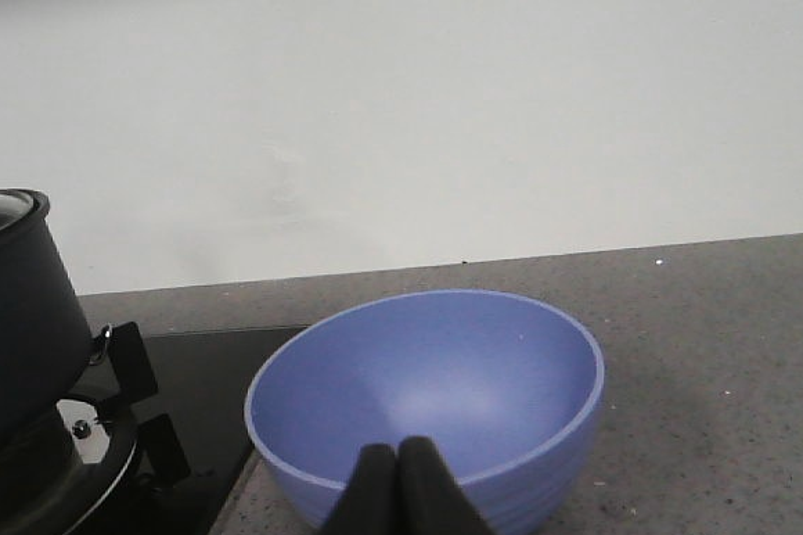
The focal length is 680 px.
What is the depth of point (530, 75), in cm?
50.4
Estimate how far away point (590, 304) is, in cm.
46.1
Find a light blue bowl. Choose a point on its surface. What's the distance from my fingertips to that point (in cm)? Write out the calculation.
Where the fingertips would meet: pixel (404, 491), depth ~ 11.7 cm
Light blue bowl: pixel (488, 373), depth ~ 34.1 cm
Ahead = object depth - fingertip depth = 34.1 - 11.7 = 22.4 cm
Right of the fingertips ~ 4.4 cm
Down from the fingertips ~ 0.2 cm
Distance = sqrt(ahead**2 + right**2 + down**2) = sqrt(22.4**2 + 4.4**2 + 0.2**2) = 22.8 cm
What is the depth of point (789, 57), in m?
0.474
